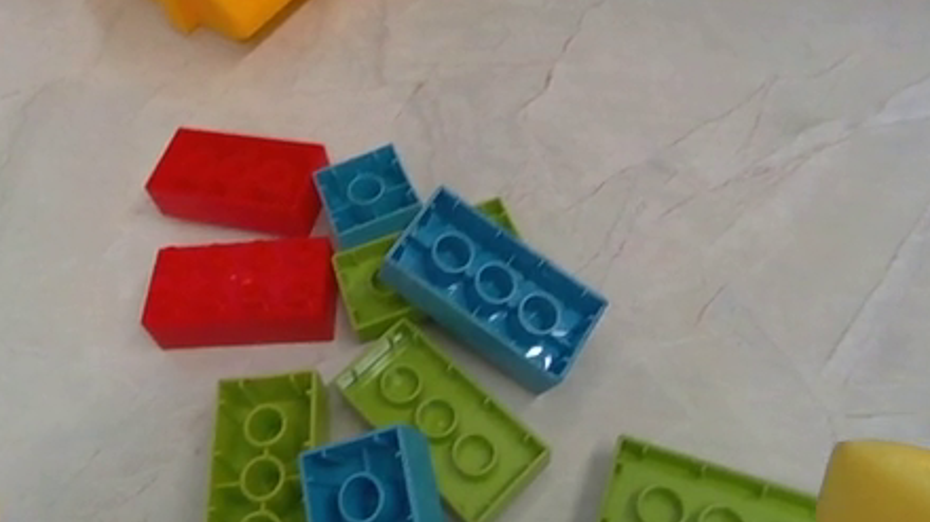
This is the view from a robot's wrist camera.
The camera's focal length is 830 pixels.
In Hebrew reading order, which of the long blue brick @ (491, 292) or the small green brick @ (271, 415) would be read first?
The long blue brick.
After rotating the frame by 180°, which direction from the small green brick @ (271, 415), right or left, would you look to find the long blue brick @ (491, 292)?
Left.
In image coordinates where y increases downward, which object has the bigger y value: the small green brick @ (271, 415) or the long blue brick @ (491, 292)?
The small green brick.
